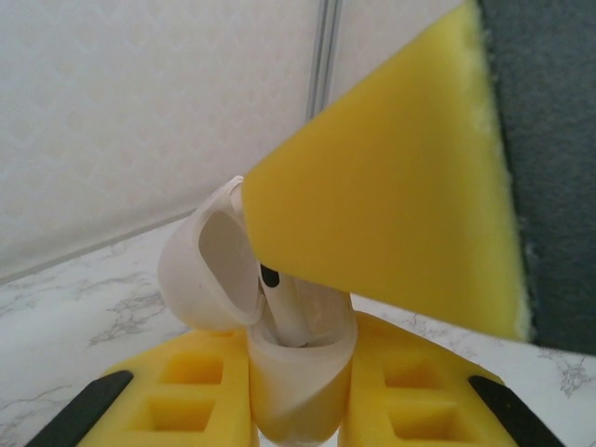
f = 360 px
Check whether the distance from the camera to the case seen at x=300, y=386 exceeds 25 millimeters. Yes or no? Yes
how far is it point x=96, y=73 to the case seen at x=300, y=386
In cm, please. 54.7 centimeters
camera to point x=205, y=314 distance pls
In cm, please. 6.1 centimeters
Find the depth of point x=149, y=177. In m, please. 0.617 meters
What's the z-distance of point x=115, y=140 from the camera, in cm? 54.3 centimeters
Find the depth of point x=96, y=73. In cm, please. 48.0 centimeters
